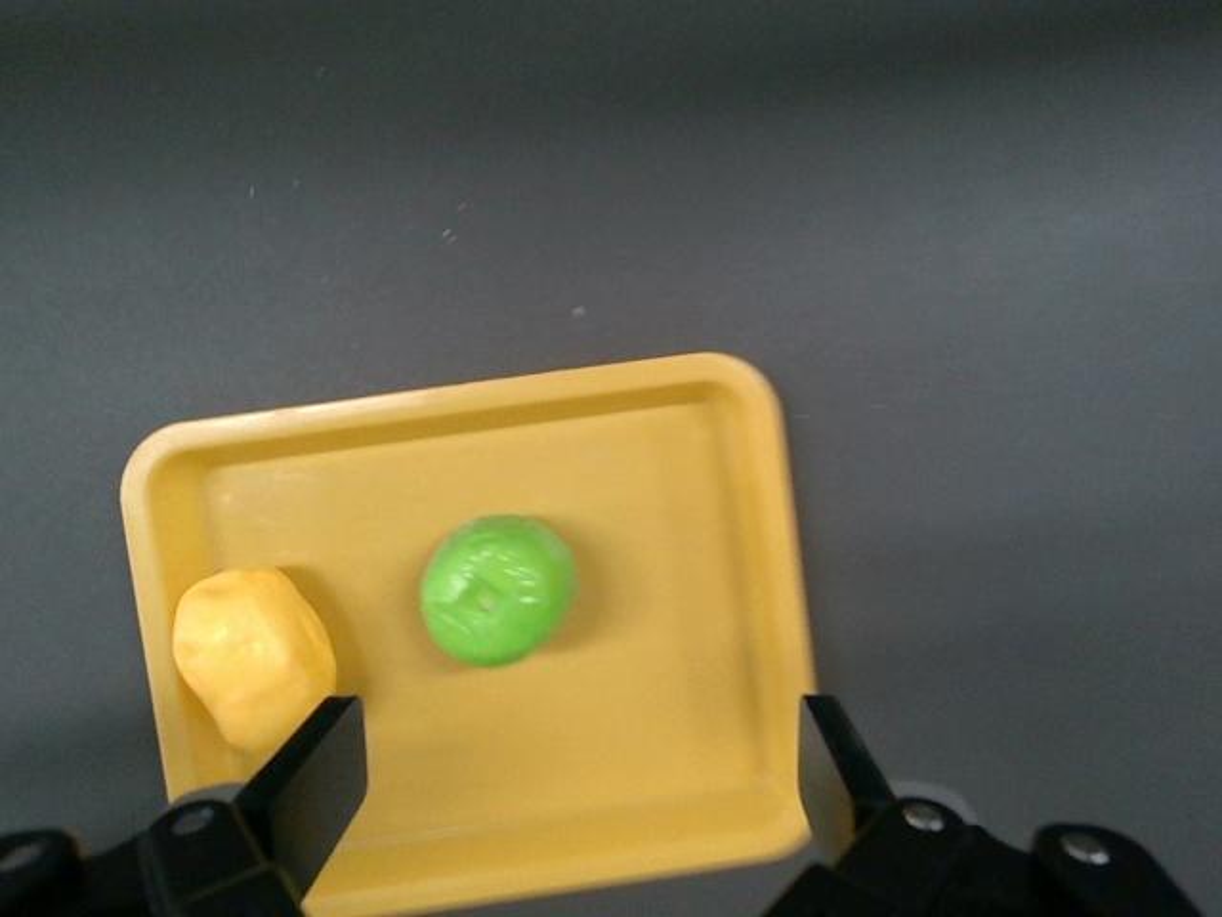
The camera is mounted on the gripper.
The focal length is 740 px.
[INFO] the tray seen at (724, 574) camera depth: 39.9 cm
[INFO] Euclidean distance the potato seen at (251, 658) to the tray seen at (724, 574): 23.8 cm
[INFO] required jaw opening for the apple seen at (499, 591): 7.4 cm
